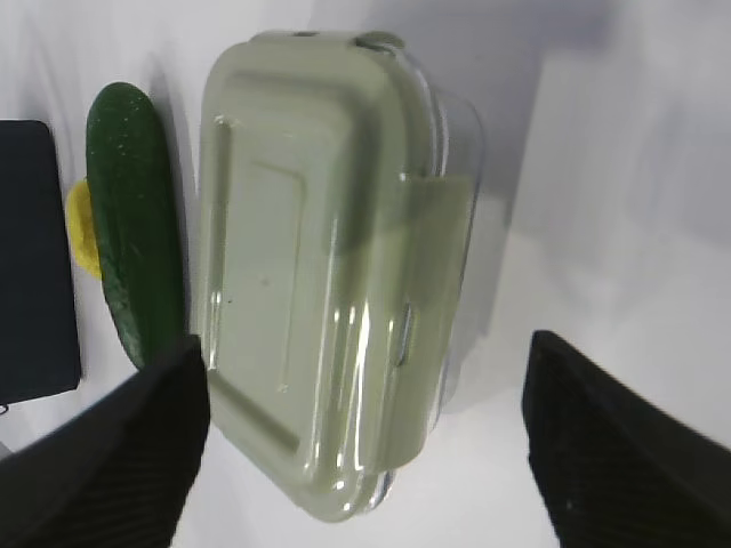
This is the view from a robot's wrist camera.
estimated depth of point 288,118 (inches)	6.2
estimated depth of point 135,33 (inches)	14.0
point 697,312 camera depth (inches)	5.6
viewer distance to point 488,37 (inches)	7.0
distance camera to point 699,139 (inches)	5.4
point 496,309 camera depth (inches)	7.3
point 219,109 observed depth (inches)	7.3
